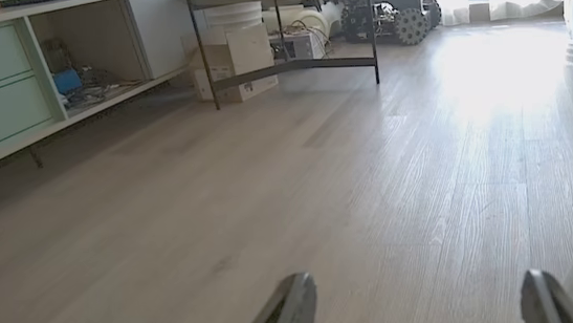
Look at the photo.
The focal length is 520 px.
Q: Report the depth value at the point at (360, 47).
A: Roughly 335 centimeters.
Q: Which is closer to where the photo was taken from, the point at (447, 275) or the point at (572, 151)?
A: The point at (447, 275).
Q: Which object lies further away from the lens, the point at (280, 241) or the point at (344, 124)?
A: The point at (344, 124).
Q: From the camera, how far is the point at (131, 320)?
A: Roughly 106 centimeters.
